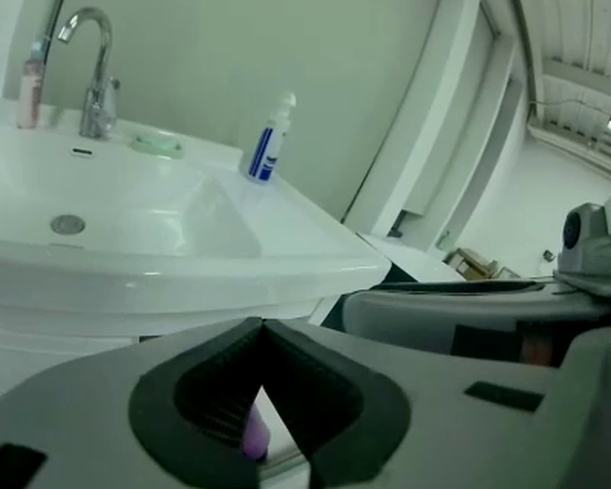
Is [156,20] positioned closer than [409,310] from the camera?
No

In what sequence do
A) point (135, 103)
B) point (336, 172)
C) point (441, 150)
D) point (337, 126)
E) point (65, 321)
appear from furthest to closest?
point (441, 150), point (336, 172), point (337, 126), point (135, 103), point (65, 321)

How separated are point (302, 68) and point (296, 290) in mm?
870

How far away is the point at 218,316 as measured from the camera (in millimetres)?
286

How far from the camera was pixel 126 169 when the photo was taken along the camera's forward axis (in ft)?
1.21

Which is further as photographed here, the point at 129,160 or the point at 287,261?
the point at 129,160

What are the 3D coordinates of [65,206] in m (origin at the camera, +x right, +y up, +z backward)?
(-0.476, 0.059, -0.307)

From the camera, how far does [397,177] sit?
4.055 feet

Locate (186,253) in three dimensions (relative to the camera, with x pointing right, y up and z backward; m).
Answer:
(-0.225, -0.023, -0.405)

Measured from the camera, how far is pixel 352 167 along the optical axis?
4.086ft

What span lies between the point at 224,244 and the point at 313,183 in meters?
0.85

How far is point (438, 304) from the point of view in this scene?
0.08 m

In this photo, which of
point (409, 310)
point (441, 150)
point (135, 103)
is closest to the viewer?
point (409, 310)

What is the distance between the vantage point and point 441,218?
201.0 cm

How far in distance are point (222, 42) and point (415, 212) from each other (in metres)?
1.94

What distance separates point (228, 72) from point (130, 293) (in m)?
0.78

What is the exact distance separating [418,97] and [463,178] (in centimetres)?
108.0

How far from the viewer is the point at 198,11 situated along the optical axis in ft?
1.42

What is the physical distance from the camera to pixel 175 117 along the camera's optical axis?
0.60 m

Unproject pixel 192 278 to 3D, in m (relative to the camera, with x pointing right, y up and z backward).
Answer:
(-0.093, -0.031, -0.179)

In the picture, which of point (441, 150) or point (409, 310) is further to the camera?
point (441, 150)

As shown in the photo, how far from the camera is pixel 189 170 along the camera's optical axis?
0.46 m

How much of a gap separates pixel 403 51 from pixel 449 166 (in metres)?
1.24
